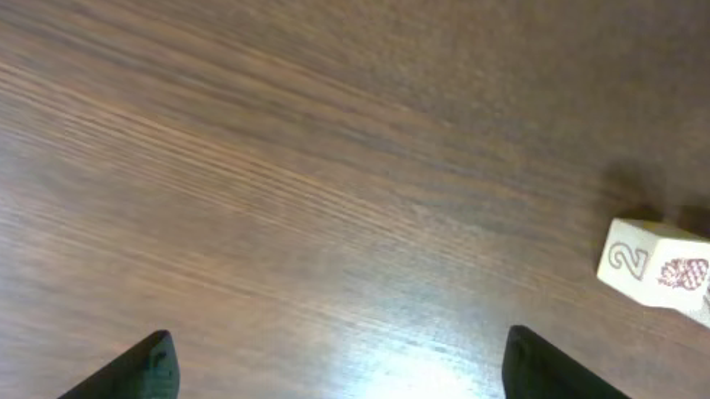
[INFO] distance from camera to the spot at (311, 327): 20.5 cm
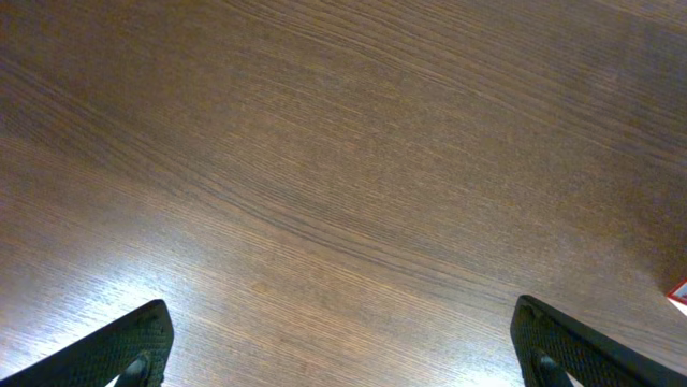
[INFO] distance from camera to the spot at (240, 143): 30.4 cm
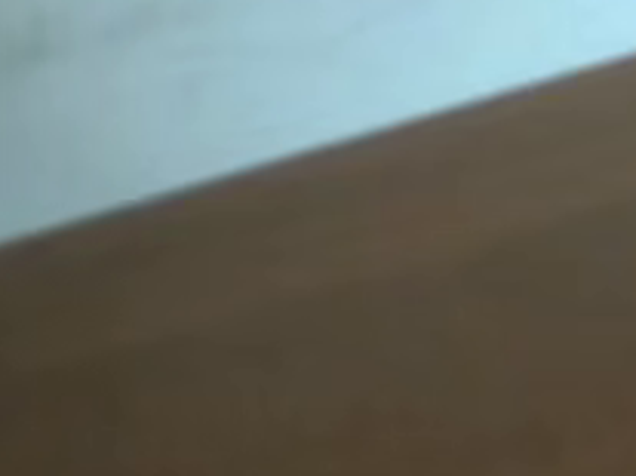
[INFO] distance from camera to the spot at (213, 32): 60.7 cm
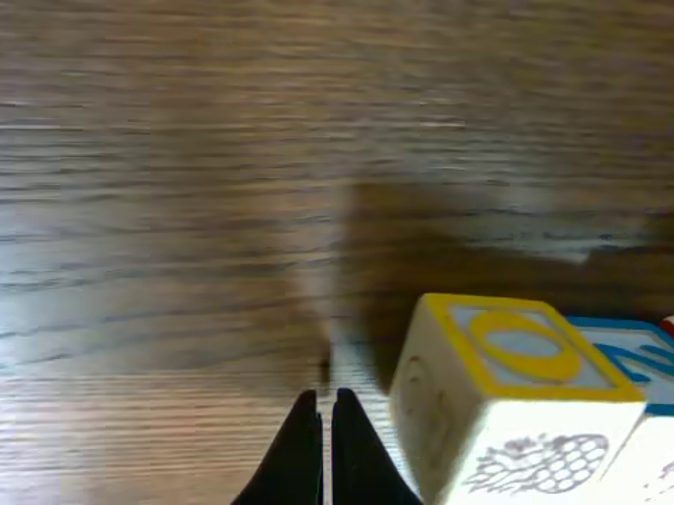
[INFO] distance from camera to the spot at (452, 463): 7.4 cm
